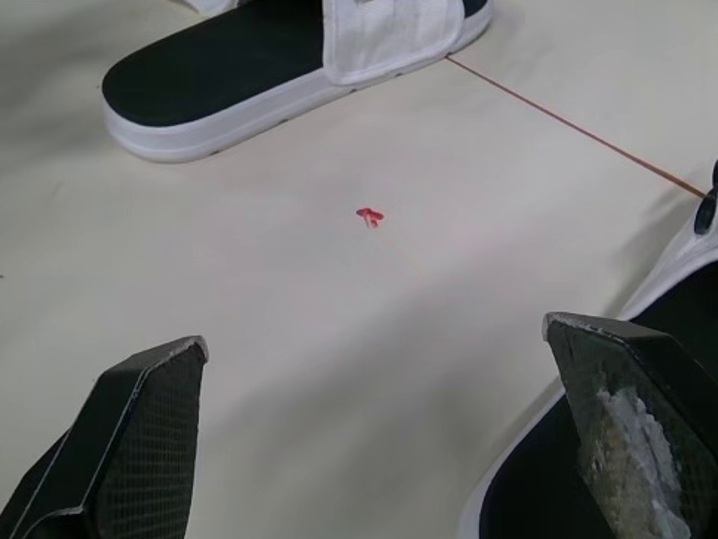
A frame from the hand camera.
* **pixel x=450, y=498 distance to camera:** 17 cm
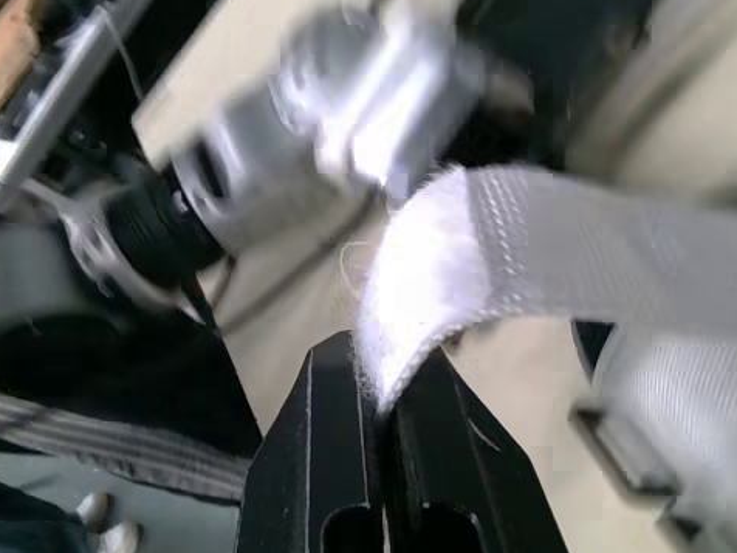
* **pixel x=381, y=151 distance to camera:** 20 cm
